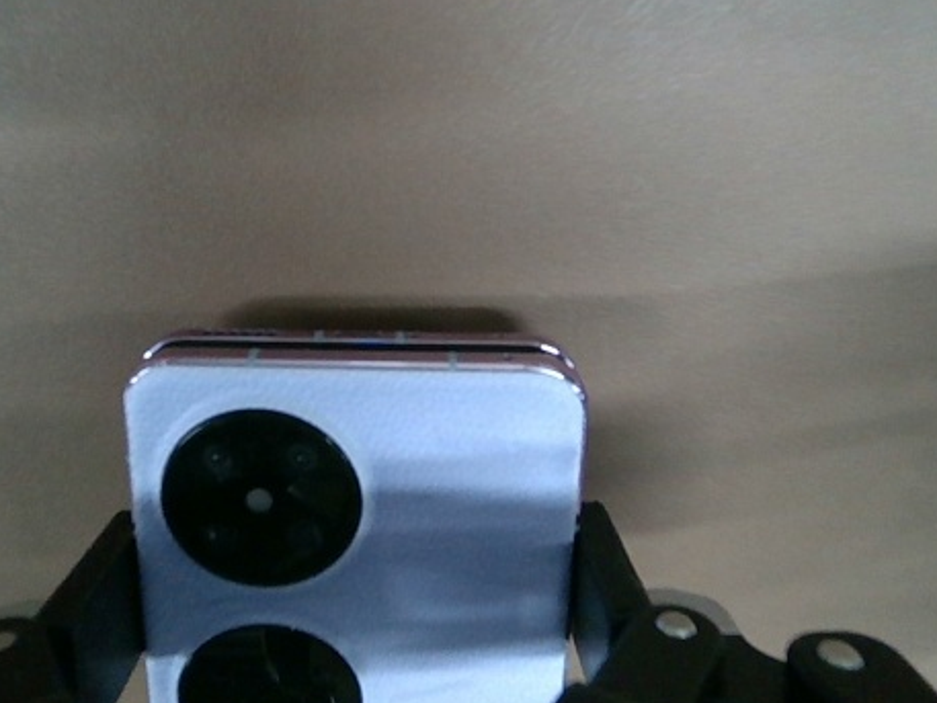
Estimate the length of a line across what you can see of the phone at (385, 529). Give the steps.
True size ≈ 7.4 cm
Opposite edges: (136, 529), (575, 529)
Size in pixels = 575 - 136 = 439 px
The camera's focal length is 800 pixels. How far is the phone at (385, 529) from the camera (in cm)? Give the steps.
Depth = focal length · true size / size in pixels = 800 · 7.4 / 439 = 13.5 cm
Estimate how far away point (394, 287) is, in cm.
14.5
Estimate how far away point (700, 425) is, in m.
0.157
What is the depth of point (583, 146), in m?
0.137
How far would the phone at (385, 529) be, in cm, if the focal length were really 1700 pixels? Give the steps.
Depth = focal length · true size / size in pixels = 1700 · 7.4 / 439 = 28.7 cm
